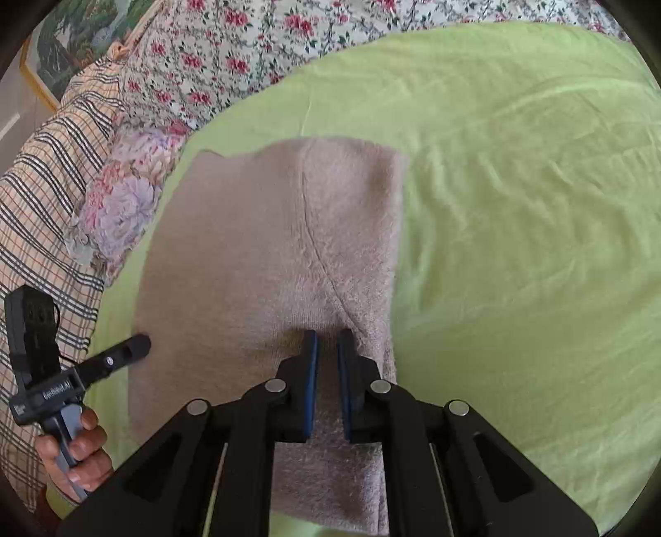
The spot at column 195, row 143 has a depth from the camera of 18.5 inches.
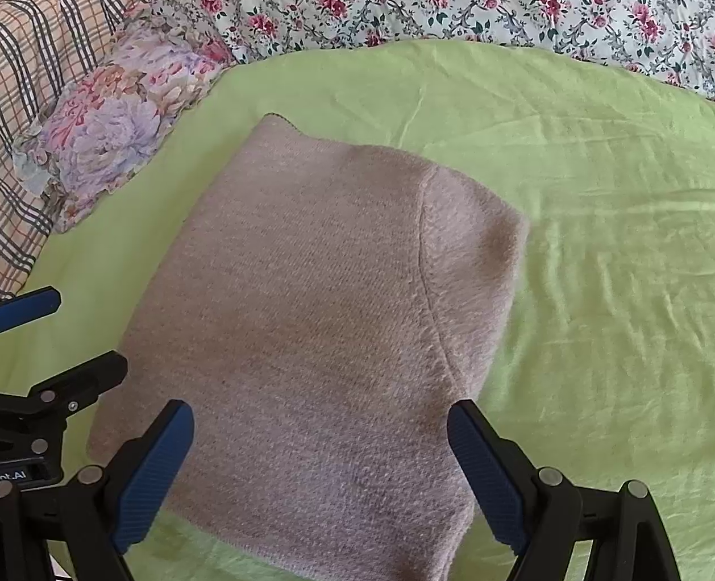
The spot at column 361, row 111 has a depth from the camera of 14.4 inches.
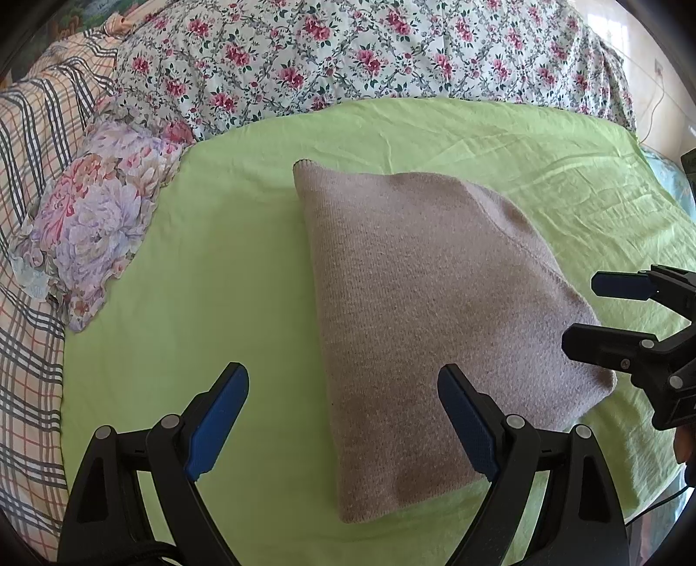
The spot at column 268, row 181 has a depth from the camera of 14.2 inches.
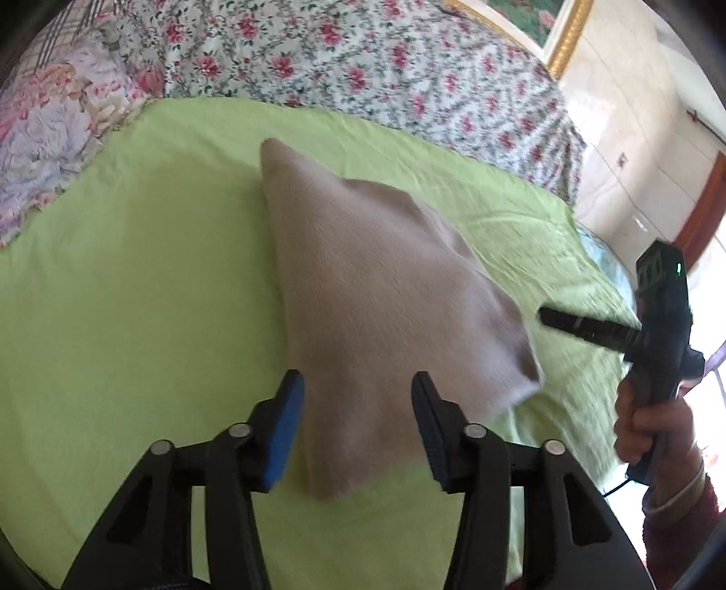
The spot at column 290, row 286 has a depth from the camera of 6.8 inches.
